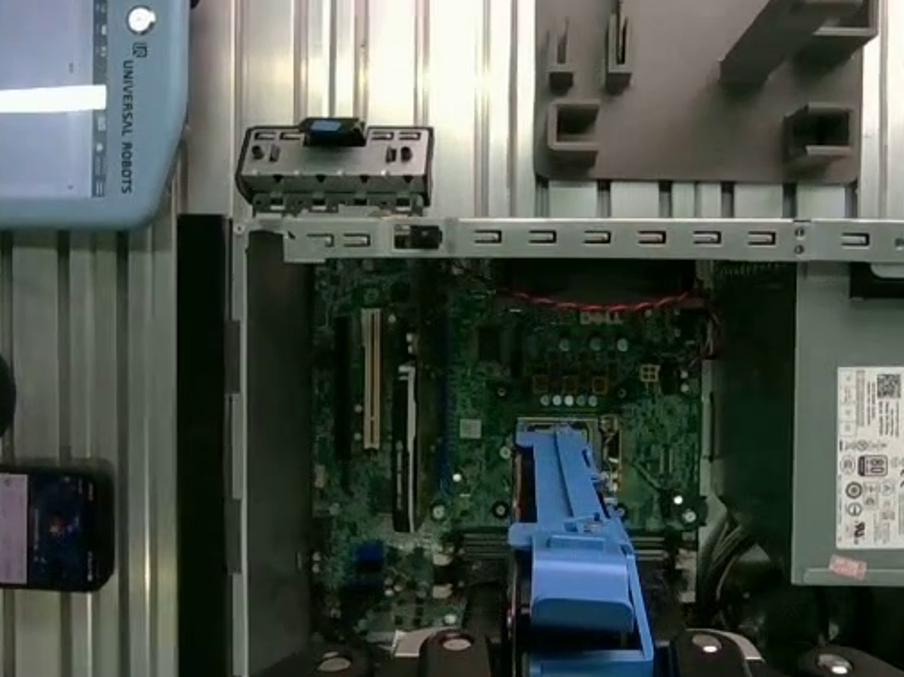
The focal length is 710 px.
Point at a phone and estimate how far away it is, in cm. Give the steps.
Position in the image: (33, 527)
Opposite edges: (31, 589), (34, 469)
Size in pixels = √((34 − 31)² + (589 − 469)²) = 120 px
True size ≈ 7.9 cm
Distance = focal length × true size / size in pixels = 710 × 7.9 / 120 = 46.7 cm
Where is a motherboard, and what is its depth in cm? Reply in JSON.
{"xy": [439, 355], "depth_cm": 41.7}
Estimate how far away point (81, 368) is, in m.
0.468
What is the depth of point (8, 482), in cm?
45.8
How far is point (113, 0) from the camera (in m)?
0.419
